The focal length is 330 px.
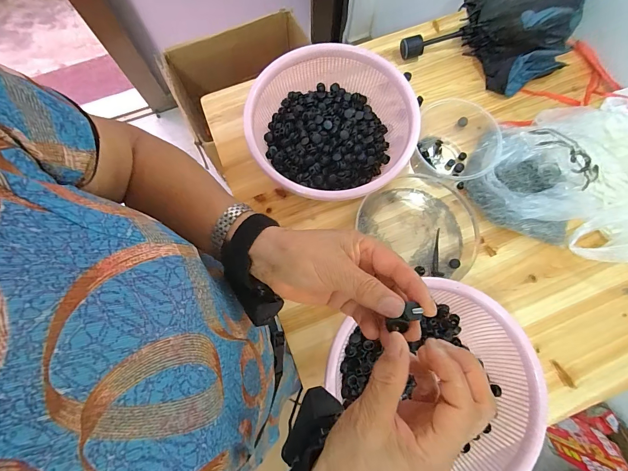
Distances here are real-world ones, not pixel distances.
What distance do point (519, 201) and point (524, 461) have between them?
0.37m

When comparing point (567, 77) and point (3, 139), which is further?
point (567, 77)

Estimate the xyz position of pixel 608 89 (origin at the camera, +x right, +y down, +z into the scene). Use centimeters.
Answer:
(58.1, -28.8, 64.4)

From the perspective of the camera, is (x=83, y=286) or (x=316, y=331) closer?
(x=83, y=286)

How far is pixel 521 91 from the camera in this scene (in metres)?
0.66

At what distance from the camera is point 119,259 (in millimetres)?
189

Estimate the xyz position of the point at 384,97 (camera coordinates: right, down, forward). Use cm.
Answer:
(14.0, -27.4, 65.1)

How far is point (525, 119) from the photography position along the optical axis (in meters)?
0.64

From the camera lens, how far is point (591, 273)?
0.56 metres

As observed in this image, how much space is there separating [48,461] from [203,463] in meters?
0.09

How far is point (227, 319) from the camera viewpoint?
0.28 metres

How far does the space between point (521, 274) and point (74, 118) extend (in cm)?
64.2

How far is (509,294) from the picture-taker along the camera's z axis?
1.815 ft

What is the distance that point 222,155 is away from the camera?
0.64 metres

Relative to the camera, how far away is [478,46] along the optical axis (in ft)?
2.20

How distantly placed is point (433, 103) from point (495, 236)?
28.1cm

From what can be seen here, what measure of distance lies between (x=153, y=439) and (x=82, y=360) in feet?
0.20

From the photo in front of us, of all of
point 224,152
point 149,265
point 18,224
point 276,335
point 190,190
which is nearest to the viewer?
point 18,224

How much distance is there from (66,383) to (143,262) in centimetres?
7.3

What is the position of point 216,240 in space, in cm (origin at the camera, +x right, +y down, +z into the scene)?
(-8.7, 0.4, 29.1)

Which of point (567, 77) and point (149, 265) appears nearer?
point (149, 265)

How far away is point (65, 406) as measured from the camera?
148 mm

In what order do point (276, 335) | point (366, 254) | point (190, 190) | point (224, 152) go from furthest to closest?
point (224, 152) → point (276, 335) → point (190, 190) → point (366, 254)
